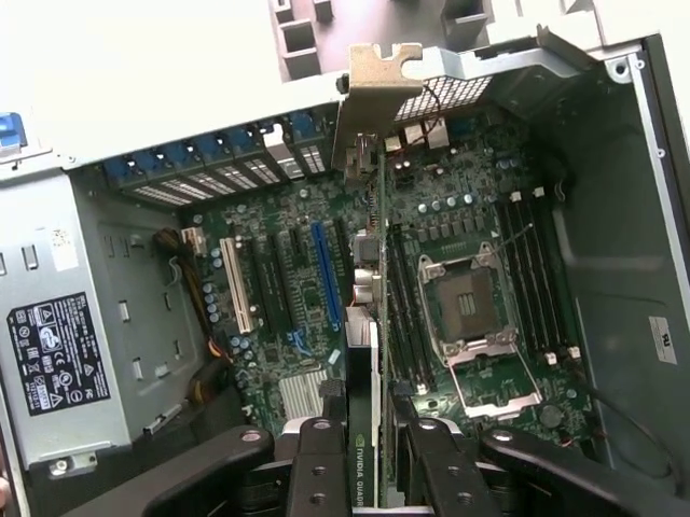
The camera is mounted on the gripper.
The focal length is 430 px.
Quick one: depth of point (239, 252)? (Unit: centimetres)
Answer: Its depth is about 38.4 cm.
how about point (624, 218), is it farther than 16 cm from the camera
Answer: Yes
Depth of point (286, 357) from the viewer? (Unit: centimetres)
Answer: 38.5 cm or so.
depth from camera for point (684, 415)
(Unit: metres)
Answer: Depth: 0.259 m.
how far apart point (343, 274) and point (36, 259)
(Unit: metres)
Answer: ~0.225 m
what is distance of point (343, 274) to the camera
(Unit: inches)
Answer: It's about 15.0 in away.
